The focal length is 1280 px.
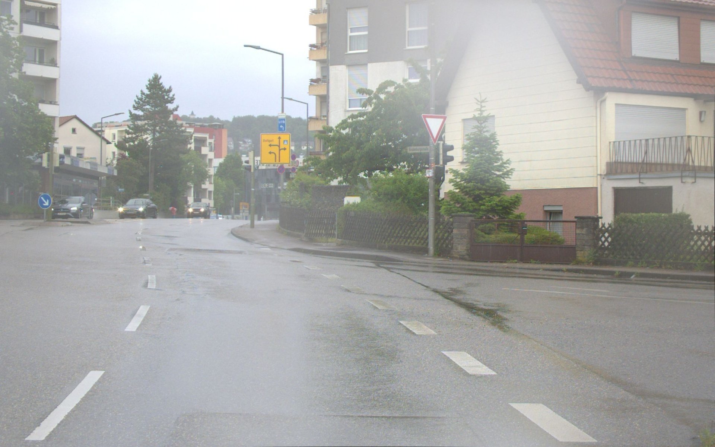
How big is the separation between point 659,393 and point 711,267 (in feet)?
57.0

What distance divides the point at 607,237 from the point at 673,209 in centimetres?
305

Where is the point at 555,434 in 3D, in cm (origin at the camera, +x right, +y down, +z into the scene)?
(133, 142, 848)

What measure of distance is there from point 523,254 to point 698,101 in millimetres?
7305

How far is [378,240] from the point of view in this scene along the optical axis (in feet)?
114

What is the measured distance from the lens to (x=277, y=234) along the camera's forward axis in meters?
41.2

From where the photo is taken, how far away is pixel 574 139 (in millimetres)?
33783

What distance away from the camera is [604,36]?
33.7m

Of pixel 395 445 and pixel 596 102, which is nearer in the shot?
pixel 395 445

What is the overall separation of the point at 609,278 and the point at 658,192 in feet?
23.0

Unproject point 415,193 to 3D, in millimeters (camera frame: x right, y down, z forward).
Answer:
(1731, -717, 36369)

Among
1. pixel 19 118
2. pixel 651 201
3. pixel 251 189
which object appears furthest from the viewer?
pixel 19 118

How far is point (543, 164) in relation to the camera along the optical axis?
34995mm

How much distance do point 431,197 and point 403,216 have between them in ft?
11.6

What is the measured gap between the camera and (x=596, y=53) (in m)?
33.0

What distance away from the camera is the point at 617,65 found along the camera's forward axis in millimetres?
32974

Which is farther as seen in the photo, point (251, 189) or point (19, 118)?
point (19, 118)

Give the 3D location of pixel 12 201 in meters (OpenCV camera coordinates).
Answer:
(-20.31, -1.03, 75.74)

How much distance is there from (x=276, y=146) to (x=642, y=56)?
3088 cm

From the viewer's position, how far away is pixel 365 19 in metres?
64.7

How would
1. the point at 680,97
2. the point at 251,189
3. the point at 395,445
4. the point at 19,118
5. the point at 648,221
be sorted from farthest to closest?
1. the point at 19,118
2. the point at 251,189
3. the point at 680,97
4. the point at 648,221
5. the point at 395,445

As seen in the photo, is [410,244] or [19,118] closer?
[410,244]

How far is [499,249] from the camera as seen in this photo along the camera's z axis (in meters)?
30.7
